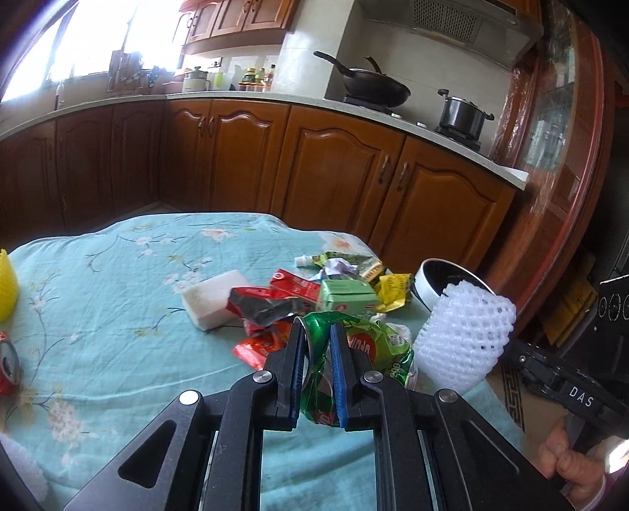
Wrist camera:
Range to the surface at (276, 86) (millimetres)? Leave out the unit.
1080
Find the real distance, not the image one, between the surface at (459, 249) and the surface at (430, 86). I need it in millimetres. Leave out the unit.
972
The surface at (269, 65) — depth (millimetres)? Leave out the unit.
1229
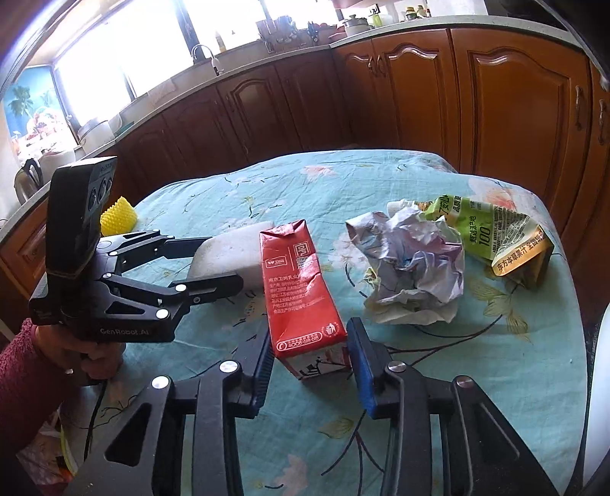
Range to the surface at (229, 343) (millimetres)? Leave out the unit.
155
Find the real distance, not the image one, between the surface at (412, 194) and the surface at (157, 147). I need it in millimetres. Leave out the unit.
1481
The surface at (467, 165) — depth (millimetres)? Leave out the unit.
647
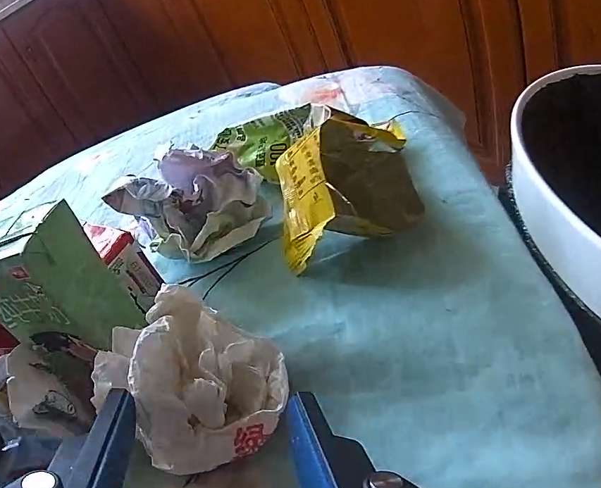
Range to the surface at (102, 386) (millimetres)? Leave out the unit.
120
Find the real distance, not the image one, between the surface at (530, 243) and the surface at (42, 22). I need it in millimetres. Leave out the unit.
1567
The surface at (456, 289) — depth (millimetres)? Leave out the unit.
158
